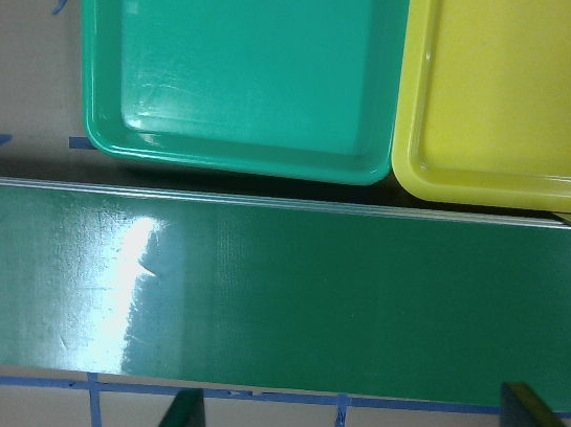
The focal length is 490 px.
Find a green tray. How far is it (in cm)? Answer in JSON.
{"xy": [254, 72], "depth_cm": 39.3}
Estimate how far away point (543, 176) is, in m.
0.41
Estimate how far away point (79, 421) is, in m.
0.49
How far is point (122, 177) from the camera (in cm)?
42.2
